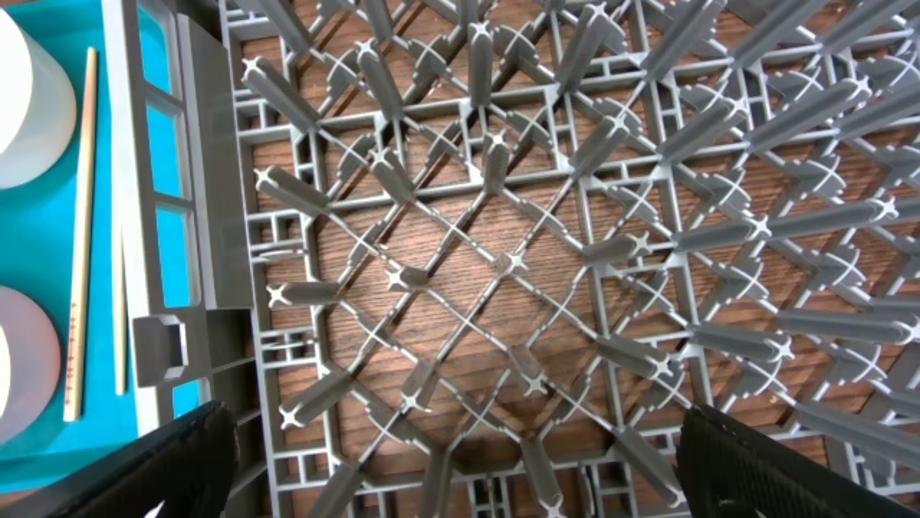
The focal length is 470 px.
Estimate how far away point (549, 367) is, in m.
0.28
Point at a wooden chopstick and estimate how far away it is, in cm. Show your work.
Pixel: (88, 123)
Endpoints: (72, 421), (93, 47)
Apparent span = sqrt((93 - 72)**2 + (421 - 47)**2) = 375 px
Real span ~ 24.1 cm
Distance = focal length * real span / apparent span = 470 * 24.1 / 375 = 30.2 cm
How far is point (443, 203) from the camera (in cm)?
29.1
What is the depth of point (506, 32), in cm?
27.1
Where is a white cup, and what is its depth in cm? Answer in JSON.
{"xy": [36, 91], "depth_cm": 26.5}
